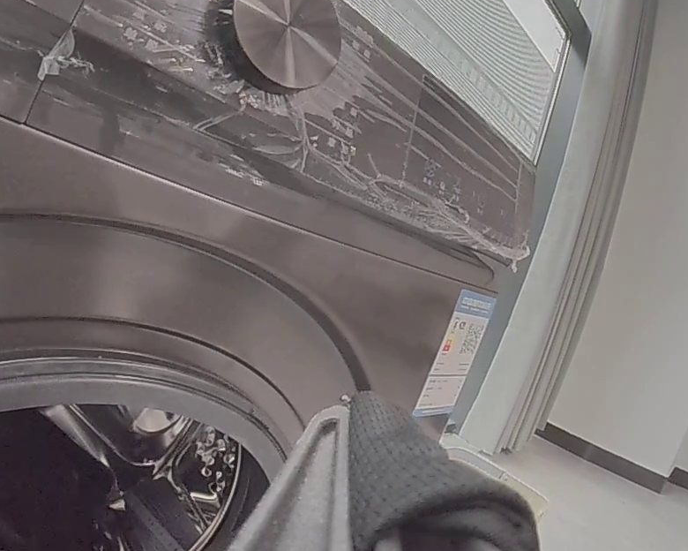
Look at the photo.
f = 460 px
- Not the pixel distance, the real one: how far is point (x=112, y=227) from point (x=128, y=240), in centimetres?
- 1.0 cm.
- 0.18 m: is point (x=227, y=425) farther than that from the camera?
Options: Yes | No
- Yes
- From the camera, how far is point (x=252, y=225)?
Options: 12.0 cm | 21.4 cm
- 21.4 cm
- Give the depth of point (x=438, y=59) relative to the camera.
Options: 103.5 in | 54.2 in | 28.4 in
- 54.2 in
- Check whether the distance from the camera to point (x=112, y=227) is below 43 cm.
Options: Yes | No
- Yes
